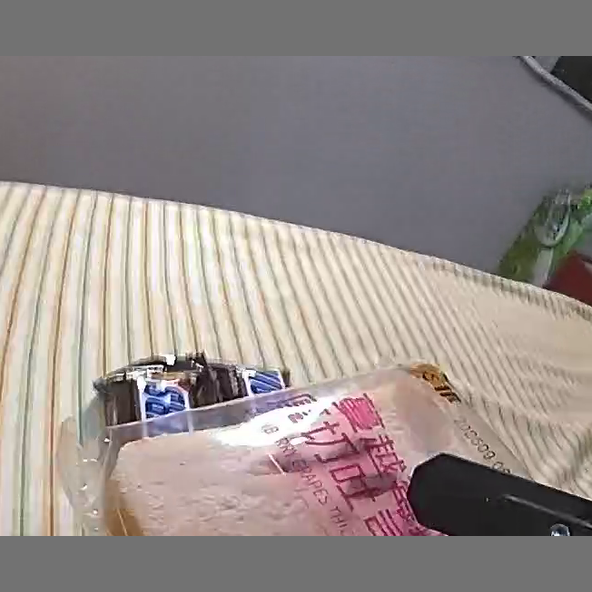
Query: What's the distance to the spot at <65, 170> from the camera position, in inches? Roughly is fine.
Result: 26
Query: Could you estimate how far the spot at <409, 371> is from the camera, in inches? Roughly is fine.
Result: 6
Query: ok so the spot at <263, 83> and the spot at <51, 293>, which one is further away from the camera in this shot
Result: spot at <263, 83>
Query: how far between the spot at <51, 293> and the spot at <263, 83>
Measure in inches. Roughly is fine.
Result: 22
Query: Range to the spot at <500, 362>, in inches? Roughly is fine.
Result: 12
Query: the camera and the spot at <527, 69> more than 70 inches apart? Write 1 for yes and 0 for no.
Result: 0
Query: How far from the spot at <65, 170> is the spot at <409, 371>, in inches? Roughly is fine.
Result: 25
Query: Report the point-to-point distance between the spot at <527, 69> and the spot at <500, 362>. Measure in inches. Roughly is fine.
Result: 25
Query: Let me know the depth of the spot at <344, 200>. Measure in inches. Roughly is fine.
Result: 33
